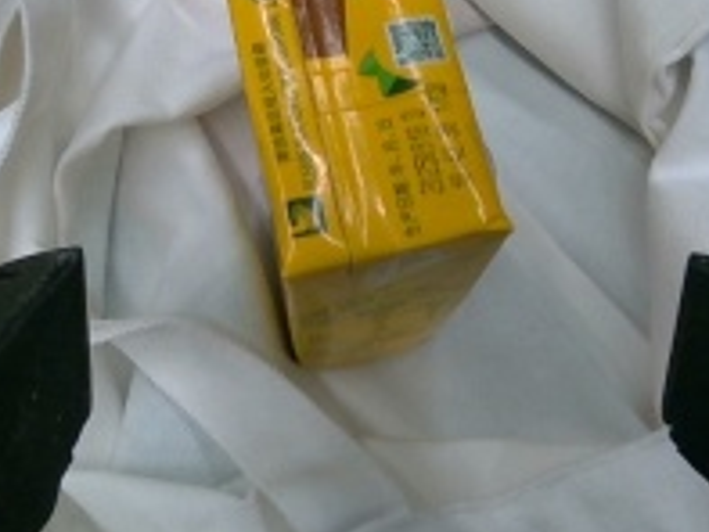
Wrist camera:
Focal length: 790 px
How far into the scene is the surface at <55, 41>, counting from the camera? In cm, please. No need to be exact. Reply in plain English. In this image, the depth of the surface at <55, 41> is roughly 19 centimetres.
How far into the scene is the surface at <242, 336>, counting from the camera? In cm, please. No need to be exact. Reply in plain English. In this image, the depth of the surface at <242, 336> is roughly 21 centimetres.
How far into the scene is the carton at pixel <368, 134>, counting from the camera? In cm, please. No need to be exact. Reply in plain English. In this image, the depth of the carton at pixel <368, 134> is roughly 14 centimetres.
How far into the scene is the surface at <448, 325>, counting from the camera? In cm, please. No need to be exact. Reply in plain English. In this image, the depth of the surface at <448, 325> is roughly 24 centimetres.
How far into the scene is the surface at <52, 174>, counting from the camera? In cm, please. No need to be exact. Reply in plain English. In this image, the depth of the surface at <52, 174> is roughly 20 centimetres.
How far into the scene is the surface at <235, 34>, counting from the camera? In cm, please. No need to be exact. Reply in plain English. In this image, the depth of the surface at <235, 34> is roughly 14 centimetres.
